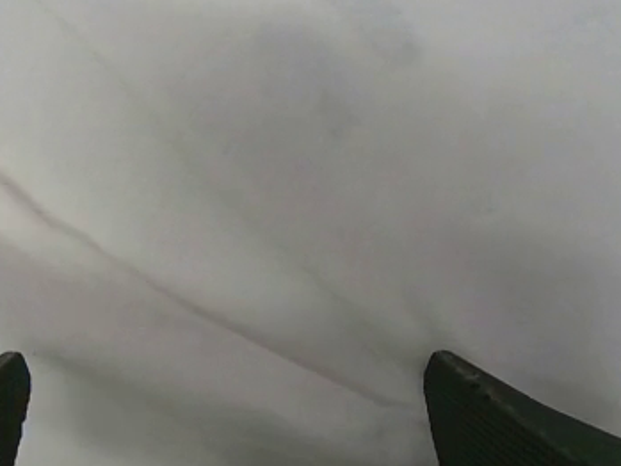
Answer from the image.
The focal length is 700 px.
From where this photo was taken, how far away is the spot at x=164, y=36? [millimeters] Roughly 160 mm from the viewpoint.
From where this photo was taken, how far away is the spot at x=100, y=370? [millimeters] Roughly 168 mm from the viewpoint.
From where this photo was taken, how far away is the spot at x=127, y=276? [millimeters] Roughly 165 mm from the viewpoint.
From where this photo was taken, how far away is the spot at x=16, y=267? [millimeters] Roughly 170 mm from the viewpoint.
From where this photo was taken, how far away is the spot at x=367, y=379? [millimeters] Roughly 158 mm from the viewpoint.
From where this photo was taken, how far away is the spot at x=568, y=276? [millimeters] Roughly 150 mm from the viewpoint.
